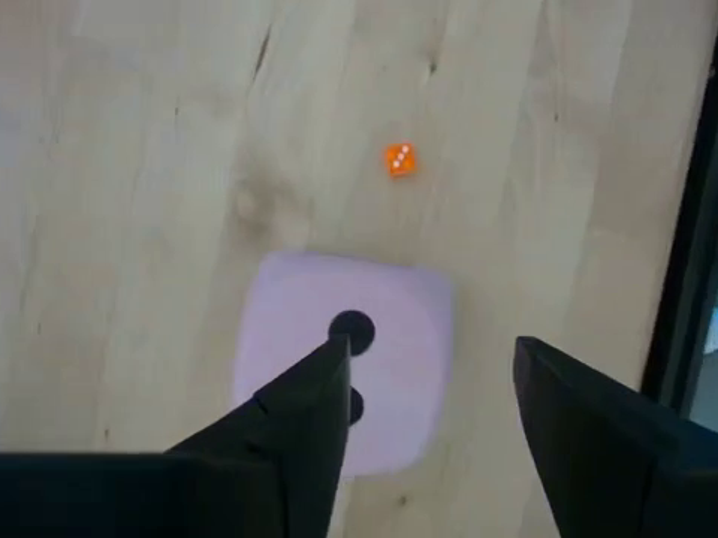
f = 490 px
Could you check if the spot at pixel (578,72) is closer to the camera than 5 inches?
no
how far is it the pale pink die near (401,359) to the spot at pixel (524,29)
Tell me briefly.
Best guess: 7.6 inches.
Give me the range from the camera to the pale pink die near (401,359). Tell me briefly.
Somewhere near 10.6 inches.
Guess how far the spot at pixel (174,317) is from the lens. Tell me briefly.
10.6 inches.
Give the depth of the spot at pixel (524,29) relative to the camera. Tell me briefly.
Approximately 10.2 inches.
